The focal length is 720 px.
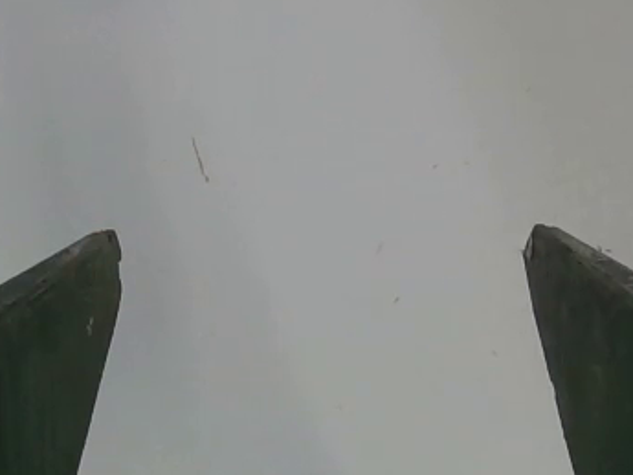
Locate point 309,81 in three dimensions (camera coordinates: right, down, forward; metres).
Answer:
(-0.004, -0.083, 0.377)

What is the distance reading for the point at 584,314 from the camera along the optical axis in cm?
12.0

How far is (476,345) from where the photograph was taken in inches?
14.49

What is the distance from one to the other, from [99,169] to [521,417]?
0.249 m

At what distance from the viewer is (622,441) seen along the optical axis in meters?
0.106

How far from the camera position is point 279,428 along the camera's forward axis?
1.199ft

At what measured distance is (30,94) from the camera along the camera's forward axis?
37.7cm

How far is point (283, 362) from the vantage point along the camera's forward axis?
0.367 metres

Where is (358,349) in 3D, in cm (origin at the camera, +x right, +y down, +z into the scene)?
(2.1, 5.5, 36.7)

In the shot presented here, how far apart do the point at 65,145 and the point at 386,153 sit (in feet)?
0.551

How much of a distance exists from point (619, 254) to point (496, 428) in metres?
0.110

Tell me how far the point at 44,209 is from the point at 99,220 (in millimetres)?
29

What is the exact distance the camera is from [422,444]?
365mm

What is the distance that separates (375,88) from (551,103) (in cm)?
9.5

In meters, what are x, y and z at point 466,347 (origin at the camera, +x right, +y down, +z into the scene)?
(0.076, 0.055, 0.368)

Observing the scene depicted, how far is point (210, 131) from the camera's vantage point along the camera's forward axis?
37.4cm

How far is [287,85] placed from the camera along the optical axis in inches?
14.83

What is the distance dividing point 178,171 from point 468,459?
0.676ft
